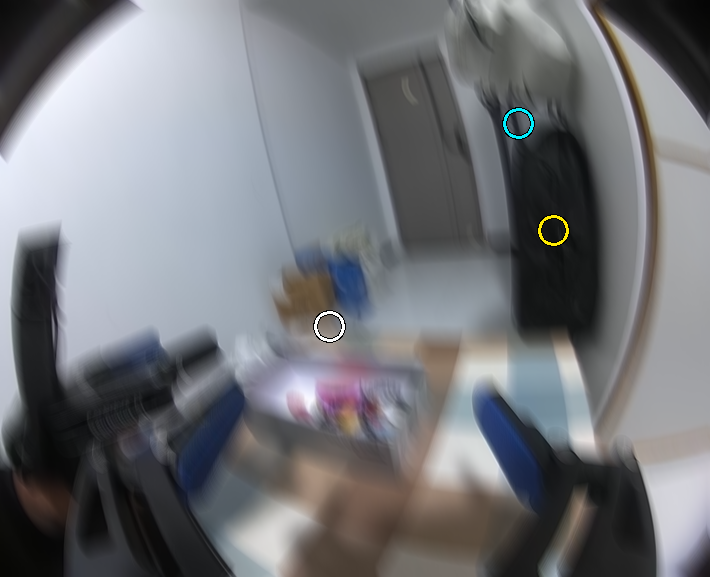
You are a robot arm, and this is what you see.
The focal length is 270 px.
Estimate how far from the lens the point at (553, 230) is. ~0.355 meters.
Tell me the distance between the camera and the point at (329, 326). ~1.242 meters.
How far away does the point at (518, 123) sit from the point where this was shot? ~0.986 meters.
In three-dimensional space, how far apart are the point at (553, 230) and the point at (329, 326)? ~1.024 meters.
